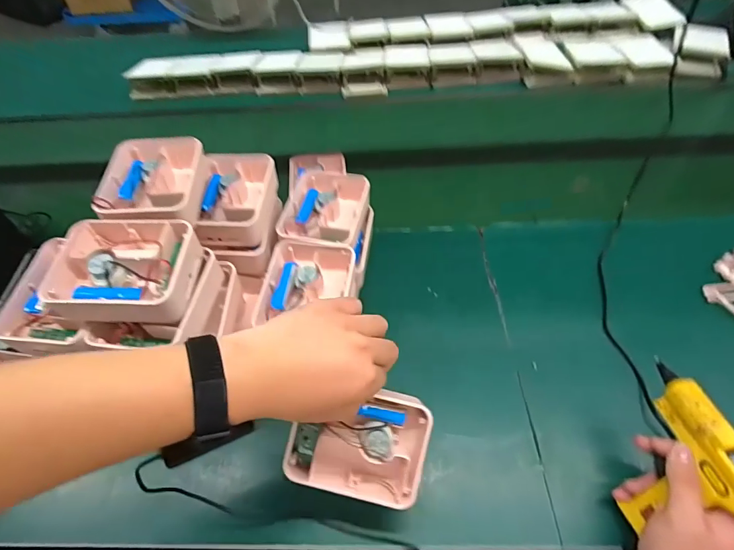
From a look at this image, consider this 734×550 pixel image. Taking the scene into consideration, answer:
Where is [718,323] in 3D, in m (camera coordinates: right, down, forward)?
(0.476, 0.066, 0.600)

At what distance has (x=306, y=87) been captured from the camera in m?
0.948

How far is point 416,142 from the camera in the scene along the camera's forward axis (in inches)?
37.92

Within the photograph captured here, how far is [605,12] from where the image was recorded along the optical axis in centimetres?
107.5

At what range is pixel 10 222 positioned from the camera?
625 millimetres

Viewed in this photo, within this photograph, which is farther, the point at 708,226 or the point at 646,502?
the point at 708,226

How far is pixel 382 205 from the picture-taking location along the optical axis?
0.894 m

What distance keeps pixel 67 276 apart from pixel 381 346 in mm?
315

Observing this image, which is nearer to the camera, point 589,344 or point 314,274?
point 314,274

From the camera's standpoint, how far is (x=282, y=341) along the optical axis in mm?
313

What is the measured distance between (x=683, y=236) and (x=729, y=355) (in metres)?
0.178

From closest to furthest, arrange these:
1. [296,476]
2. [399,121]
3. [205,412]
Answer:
[205,412]
[296,476]
[399,121]

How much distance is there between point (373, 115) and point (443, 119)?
0.154m

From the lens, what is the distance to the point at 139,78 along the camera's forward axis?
0.915 meters

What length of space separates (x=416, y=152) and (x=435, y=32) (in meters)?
0.418

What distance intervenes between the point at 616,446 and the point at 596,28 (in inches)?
39.98

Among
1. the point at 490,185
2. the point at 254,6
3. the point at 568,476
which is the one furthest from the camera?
the point at 254,6

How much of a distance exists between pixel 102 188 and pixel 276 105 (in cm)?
61.1

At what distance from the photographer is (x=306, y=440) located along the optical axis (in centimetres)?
41.2

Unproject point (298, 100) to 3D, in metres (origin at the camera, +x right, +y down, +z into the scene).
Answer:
(-0.162, -0.406, 0.951)

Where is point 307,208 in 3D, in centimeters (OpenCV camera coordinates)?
(-8.3, -9.1, 56.1)

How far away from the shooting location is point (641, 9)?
3.570 ft

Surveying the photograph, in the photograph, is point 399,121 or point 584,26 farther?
point 584,26
